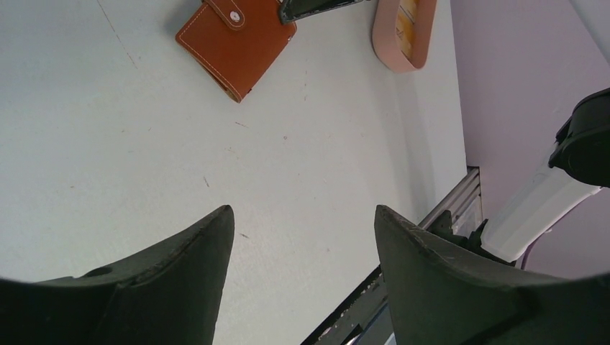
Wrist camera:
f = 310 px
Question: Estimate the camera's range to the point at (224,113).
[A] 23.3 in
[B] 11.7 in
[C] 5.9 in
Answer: [B]

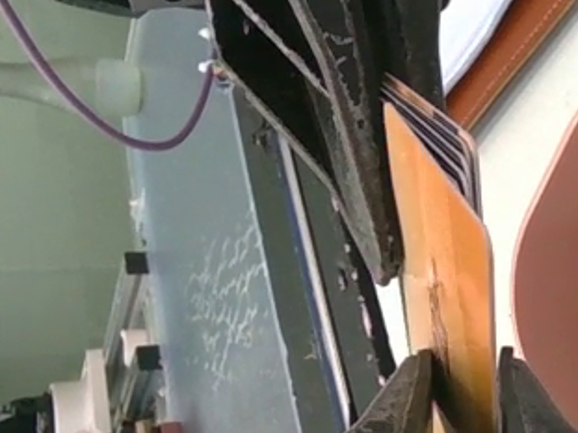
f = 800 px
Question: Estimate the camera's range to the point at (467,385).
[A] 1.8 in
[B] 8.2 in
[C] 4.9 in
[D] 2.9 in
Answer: [C]

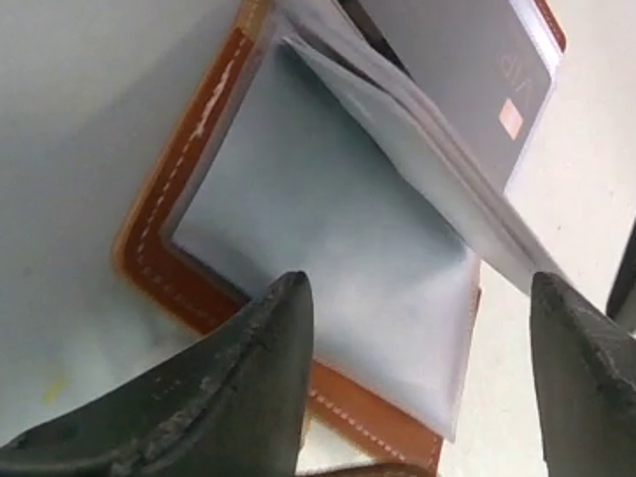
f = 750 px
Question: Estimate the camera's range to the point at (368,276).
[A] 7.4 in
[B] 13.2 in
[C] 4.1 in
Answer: [A]

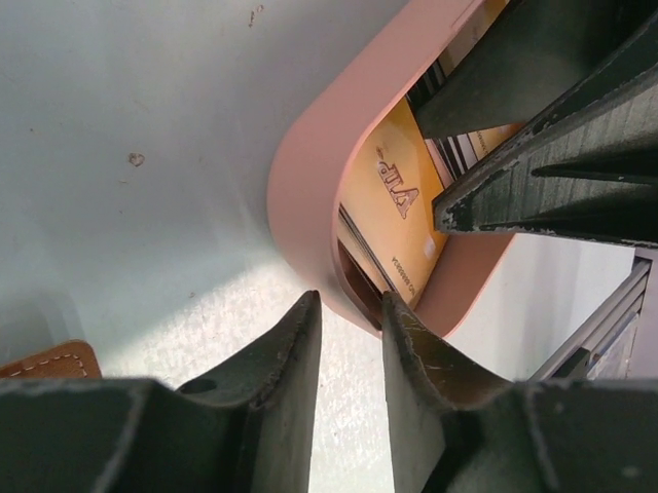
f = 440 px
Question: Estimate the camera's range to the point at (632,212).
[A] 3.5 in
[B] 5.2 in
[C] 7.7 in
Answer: [B]

